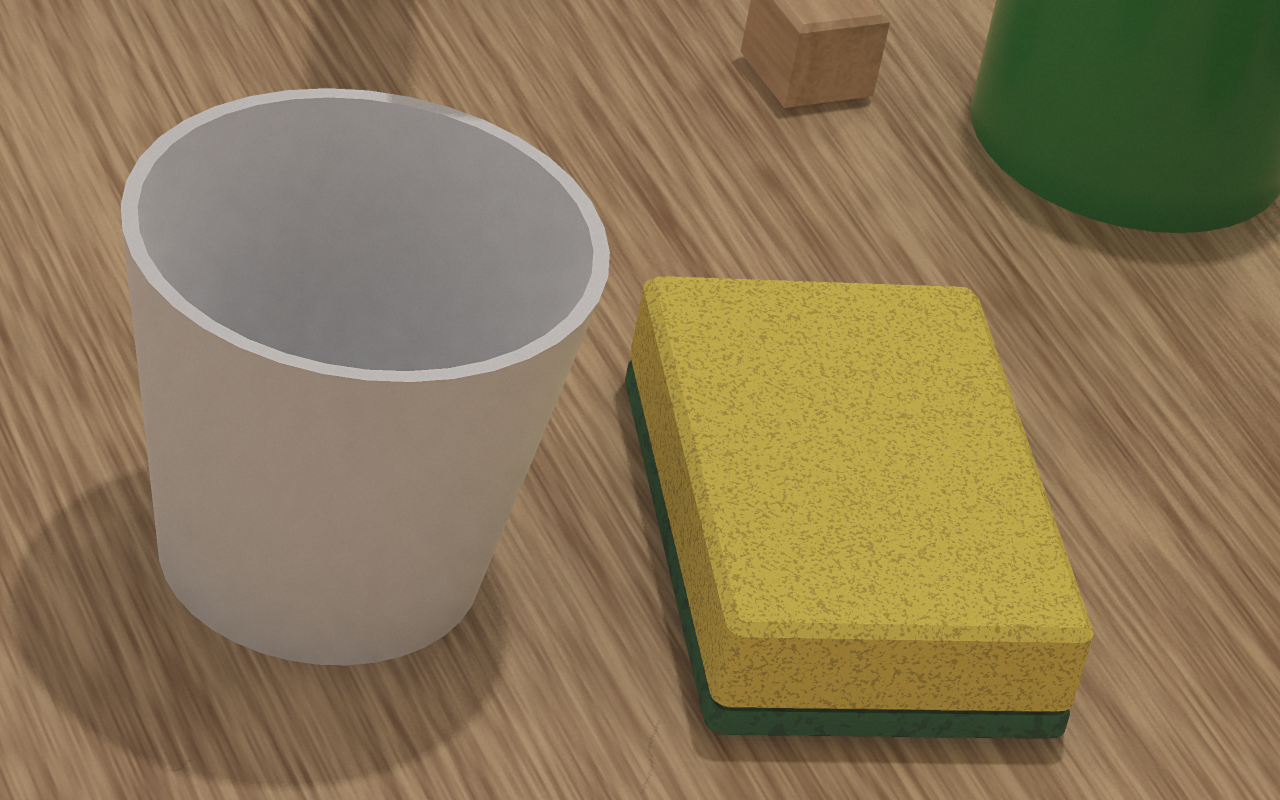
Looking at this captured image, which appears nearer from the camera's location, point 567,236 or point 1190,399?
point 567,236

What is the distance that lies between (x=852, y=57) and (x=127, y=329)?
19.1cm

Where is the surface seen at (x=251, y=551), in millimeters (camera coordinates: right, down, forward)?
(-70, 27, 763)

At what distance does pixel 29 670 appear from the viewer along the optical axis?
76.9 centimetres

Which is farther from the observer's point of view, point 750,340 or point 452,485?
point 750,340

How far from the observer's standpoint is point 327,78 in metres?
0.935

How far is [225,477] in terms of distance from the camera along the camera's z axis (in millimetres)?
753

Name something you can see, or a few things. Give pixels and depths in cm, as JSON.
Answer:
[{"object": "cup", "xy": [360, 276], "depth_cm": 80.9}, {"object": "sponge", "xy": [852, 512], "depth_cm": 79.9}]

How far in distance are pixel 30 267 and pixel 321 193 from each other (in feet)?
0.301

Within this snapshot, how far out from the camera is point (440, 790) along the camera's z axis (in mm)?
761

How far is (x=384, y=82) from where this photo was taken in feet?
3.073

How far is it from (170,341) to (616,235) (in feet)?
0.602

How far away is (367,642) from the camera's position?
0.780 m

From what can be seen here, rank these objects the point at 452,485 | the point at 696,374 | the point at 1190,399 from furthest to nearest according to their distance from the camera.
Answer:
the point at 1190,399, the point at 696,374, the point at 452,485

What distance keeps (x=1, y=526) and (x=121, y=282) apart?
3.25 inches

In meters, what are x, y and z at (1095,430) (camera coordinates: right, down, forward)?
(0.095, 0.006, 0.877)

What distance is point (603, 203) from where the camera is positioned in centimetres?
91.3

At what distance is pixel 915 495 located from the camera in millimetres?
806
